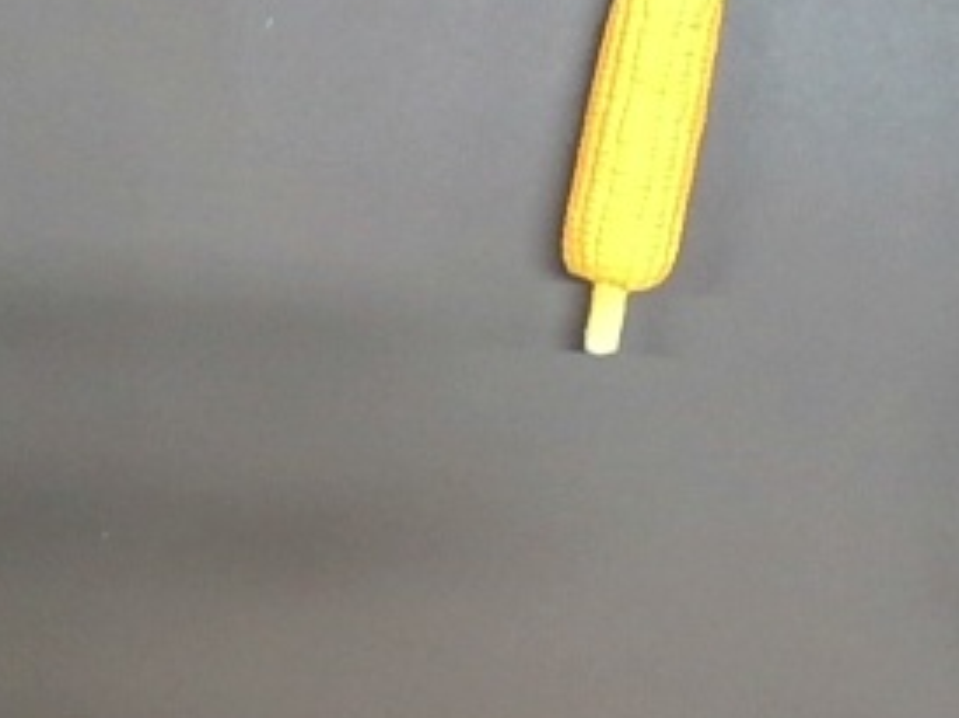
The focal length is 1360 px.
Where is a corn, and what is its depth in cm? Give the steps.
Pixel: (617, 232)
Opposite edges: (592, 84), (705, 108)
Apparent size = √((705 − 592)² + (108 − 84)²) = 116 px
Actual size ≈ 4.6 cm
Depth = focal length × actual size / apparent size = 1360 × 4.6 / 116 = 53.9 cm
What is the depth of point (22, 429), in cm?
60.4
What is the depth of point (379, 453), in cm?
60.4
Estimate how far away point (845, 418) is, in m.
0.599
